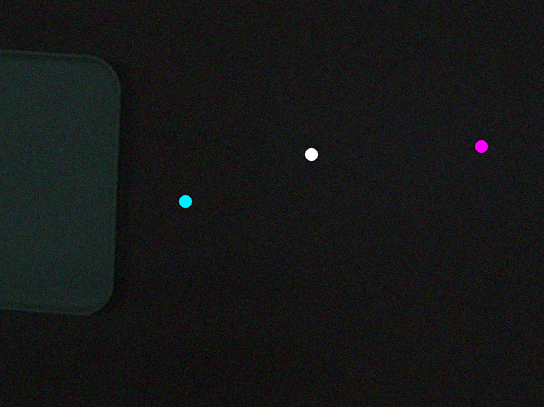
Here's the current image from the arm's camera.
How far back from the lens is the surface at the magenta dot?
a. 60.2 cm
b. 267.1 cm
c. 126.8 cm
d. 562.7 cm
a

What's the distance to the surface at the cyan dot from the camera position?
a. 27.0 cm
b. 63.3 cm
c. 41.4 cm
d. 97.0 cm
b

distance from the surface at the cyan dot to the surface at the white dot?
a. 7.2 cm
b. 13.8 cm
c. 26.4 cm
b

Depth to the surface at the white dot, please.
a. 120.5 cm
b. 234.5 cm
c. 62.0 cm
c

